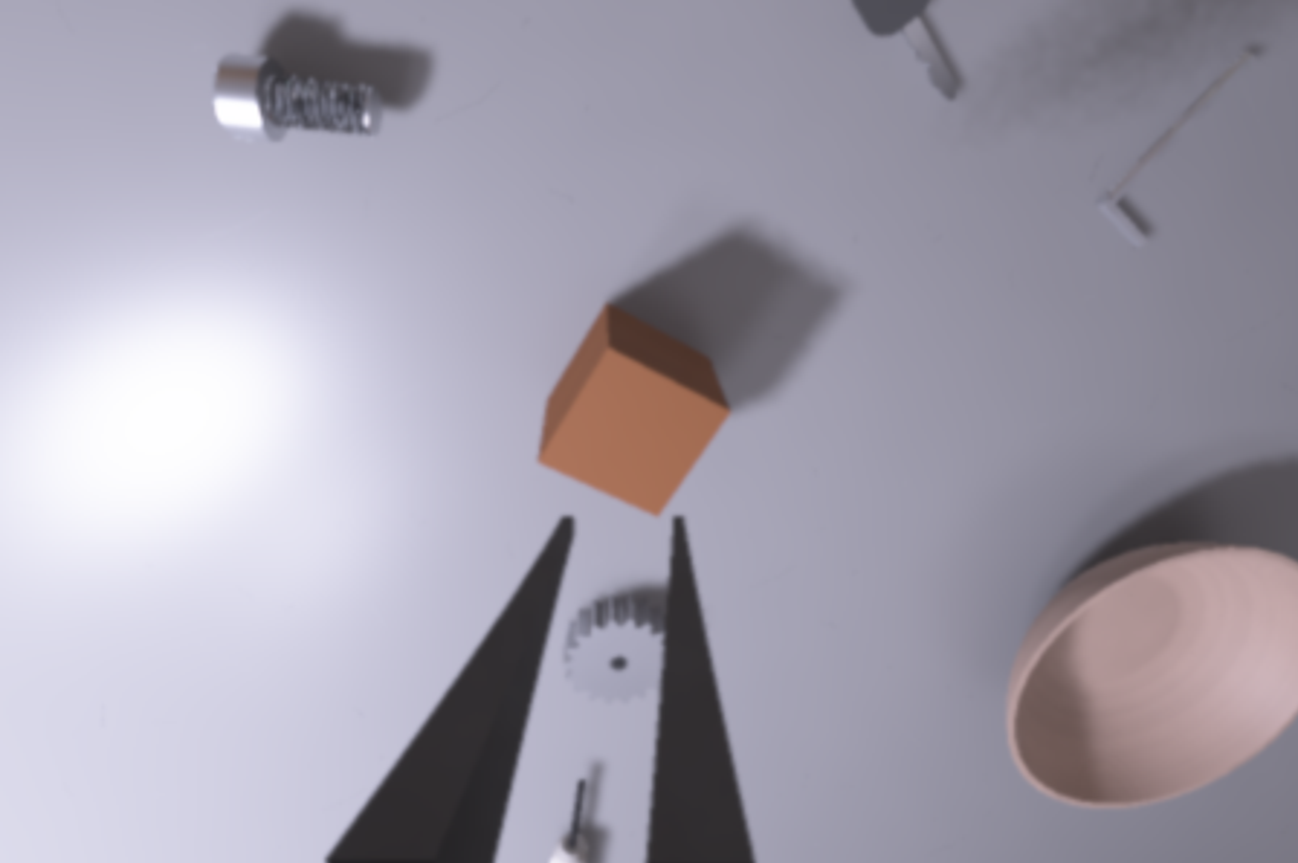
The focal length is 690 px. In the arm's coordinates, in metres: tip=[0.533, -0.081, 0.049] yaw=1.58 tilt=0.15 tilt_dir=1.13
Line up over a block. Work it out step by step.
Block: pixel (633, 412)
Going straight down, the gripper lands at: (615, 387)
Gap right in the image ≈ 0.005 m
Gap up in the image ≈ -0.009 m
Image right, in the arm's axes = (cos(yaw), sin(yaw)) = (cos(1.58), sin(1.58)) = (-0.009, 1.000)
Image up, in the arm's axes = (-sin(yaw), cos(yaw)) = (-1.000, -0.009)
Move = gap right * image right + gap up * image up = 0.005 * (-0.009, 1.000) + (-0.009) * (-1.000, -0.009) = (0.009, 0.005) m
New position = tip + move = (0.533, -0.081) + (0.009, 0.005) = (0.542, -0.076) m
Distance to move = sqrt(0.009^2 + 0.005^2) = 0.010 m
Lined up before moving (within 0.02 m)? 0.010 < 0.02, so yes
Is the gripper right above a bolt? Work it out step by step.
Bolt: pixel (288, 102)
Going straight down, the gripper lands at: (615, 387)
Gap right in the image ≈ -0.094 m
Gap up in the image ≈ 0.087 m
Image right, in the arm's axes = (cos(yaw), sin(yaw)) = (cos(1.58), sin(1.58)) = (-0.009, 1.000)
Image up, in the arm's axes = (-sin(yaw), cos(yaw)) = (-1.000, -0.009)
Move = gap right * image right + gap up * image up = -0.094 * (-0.009, 1.000) + 0.087 * (-1.000, -0.009) = (-0.086, -0.095) m
New position = tip + move = (0.533, -0.081) + (-0.086, -0.095) = (0.447, -0.176) m
Distance to move = sqrt((-0.086)^2 + (-0.095)^2) = 0.128 m
Lined up (within 0.02 m)? 0.128 >= 0.02, so no
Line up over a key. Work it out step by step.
Key: pixel (899, 7)
Going straight down, the gripper lands at: (615, 387)
Gap right in the image ≈ 0.101 m
Gap up in the image ≈ 0.114 m
Image right, in the arm's axes = (cos(yaw), sin(yaw)) = (cos(1.58), sin(1.58)) = (-0.009, 1.000)
Image up, in the arm's axes = (-sin(yaw), cos(yaw)) = (-1.000, -0.009)
Move = gap right * image right + gap up * image up = 0.101 * (-0.009, 1.000) + 0.114 * (-1.000, -0.009) = (-0.115, 0.100) m
New position = tip + move = (0.533, -0.081) + (-0.115, 0.100) = (0.418, 0.019) m
Distance to move = sqrt((-0.115)^2 + 0.100^2) = 0.152 m
Lined up before moving (within 0.02 m)? 0.152 >= 0.02, so no
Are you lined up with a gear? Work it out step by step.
Gear: pixel (615, 650)
Going straight down, the gripper lands at: (615, 387)
Gap right in the image ≈ -0.006 m
Gap up in the image ≈ -0.141 m
Image right, in the arm's axes = (cos(yaw), sin(yaw)) = (cos(1.58), sin(1.58)) = (-0.009, 1.000)
Image up, in the arm's axes = (-sin(yaw), cos(yaw)) = (-1.000, -0.009)
Move = gap right * image right + gap up * image up = -0.006 * (-0.009, 1.000) + (-0.141) * (-1.000, -0.009) = (0.141, -0.005) m
New position = tip + move = (0.533, -0.081) + (0.141, -0.005) = (0.674, -0.086) m
Distance to move = sqrt(0.141^2 + (-0.005)^2) = 0.141 m
Lined up (within 0.02 m)? 0.141 >= 0.02, so no
